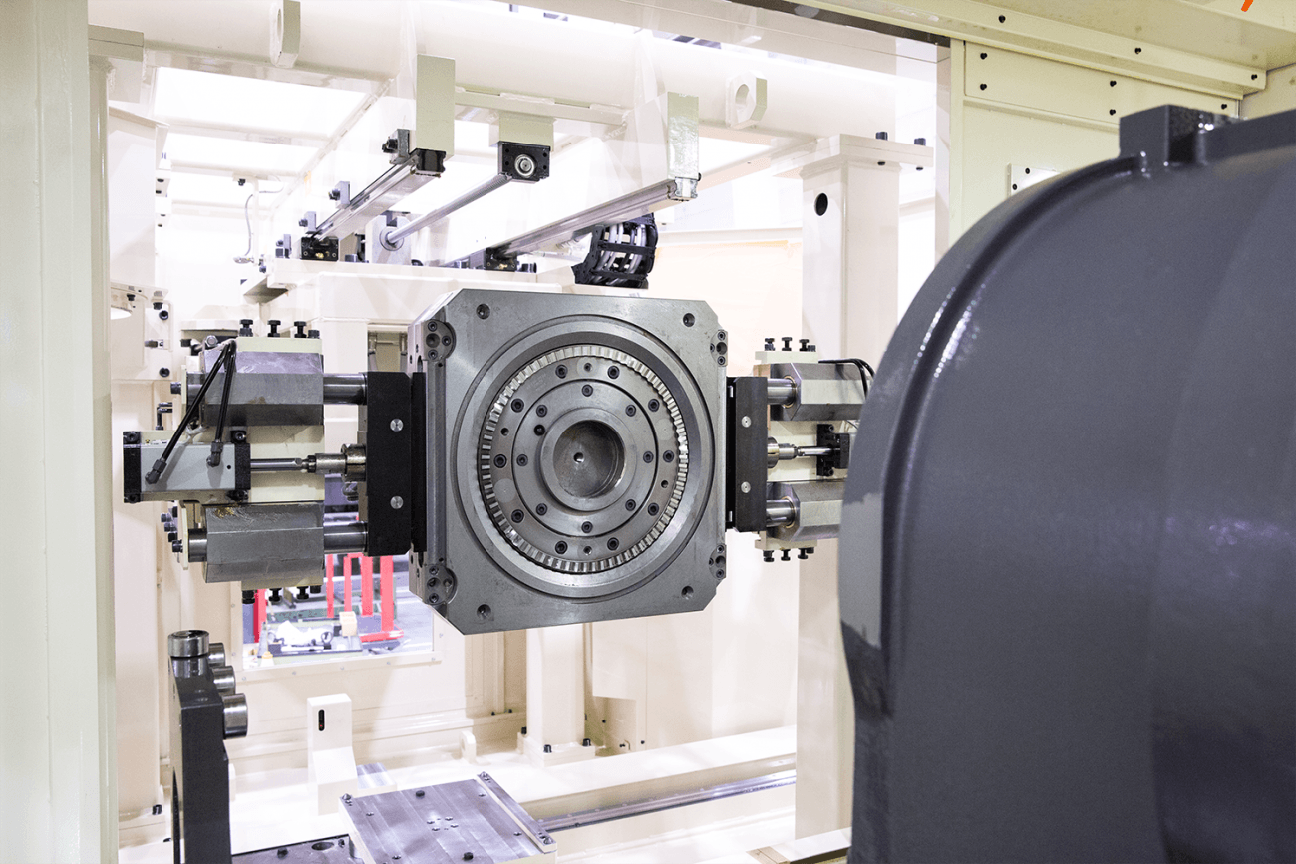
<question>What's the actual width across the metal plate with holes at (569, 458)?</question>
<answer>0.63 metres</answer>
<question>Check whether the width of the cable at (188, 416) is under 0.034 metres. Answer yes or no.</question>
<answer>Yes</answer>
<question>What would you say the width of the piston rod at (332, 540) is?</question>
<answer>0.05 metres</answer>
<question>distance the piston rod at (332, 540) and the white vertical post at (863, 335)</question>
<answer>1.61 metres</answer>
<question>Which one is less deep in the scene, the piston rod at (332, 540) or the white vertical post at (863, 335)?</question>
<answer>The piston rod</answer>
<question>The white vertical post at (863, 335) — real length?</question>
<answer>1.84 metres</answer>
